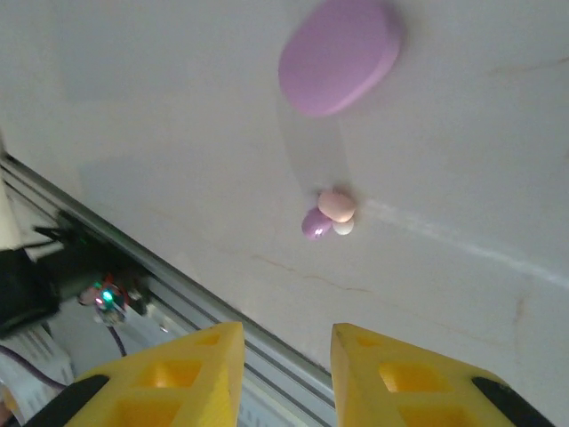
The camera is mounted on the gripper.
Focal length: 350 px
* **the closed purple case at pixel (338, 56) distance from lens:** 15.0 cm
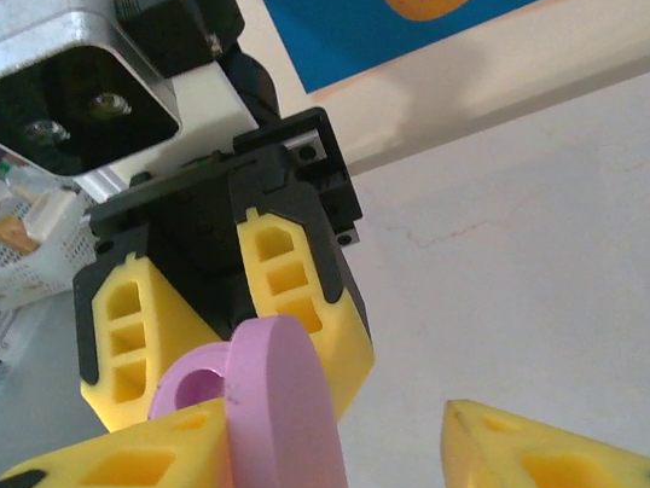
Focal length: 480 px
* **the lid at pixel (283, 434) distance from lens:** 8.1 cm
